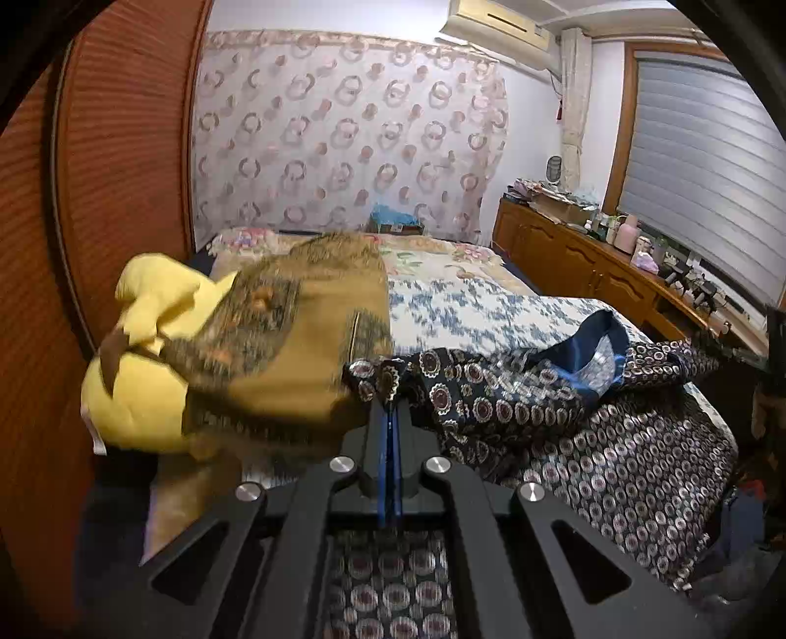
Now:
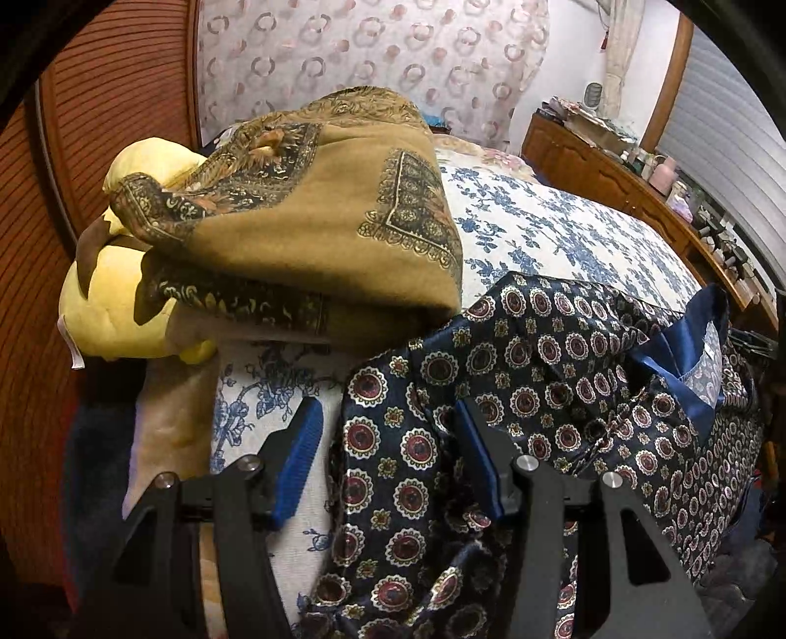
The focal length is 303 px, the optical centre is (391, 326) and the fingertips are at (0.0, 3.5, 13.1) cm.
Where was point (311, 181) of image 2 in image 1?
[294, 338]
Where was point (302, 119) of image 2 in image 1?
[285, 269]
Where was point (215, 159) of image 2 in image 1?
[222, 306]
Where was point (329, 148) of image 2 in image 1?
[306, 307]
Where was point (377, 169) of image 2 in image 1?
[339, 332]
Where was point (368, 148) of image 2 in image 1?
[333, 309]
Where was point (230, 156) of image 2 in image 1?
[233, 305]
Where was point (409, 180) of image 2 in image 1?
[360, 341]
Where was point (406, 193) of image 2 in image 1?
[357, 353]
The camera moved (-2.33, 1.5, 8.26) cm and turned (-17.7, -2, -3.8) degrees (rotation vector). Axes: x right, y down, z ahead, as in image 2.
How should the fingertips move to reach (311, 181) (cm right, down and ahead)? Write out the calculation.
Same point in image 1: (294, 338)
Lens distortion: too large to triangulate
Depth ≈ 16.3 cm
Right of the camera ≈ -4.8 cm
Down from the camera ≈ -8.8 cm
From the fingertips = (right, down, depth) - fingertips = (-4.8, -8.8, 16.3) - (0.0, 3.5, 13.1) = (-4.8, -12.3, 3.2) cm
Between the fingers? no
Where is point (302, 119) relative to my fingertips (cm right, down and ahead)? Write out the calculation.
Same point in image 1: (285, 269)
Lens distortion: too large to triangulate
Depth ≈ 21.2 cm
Right of the camera ≈ -7.8 cm
Down from the camera ≈ -18.2 cm
From the fingertips = (right, down, depth) - fingertips = (-7.8, -18.2, 21.2) - (0.0, 3.5, 13.1) = (-7.8, -21.7, 8.1) cm
Between the fingers? no
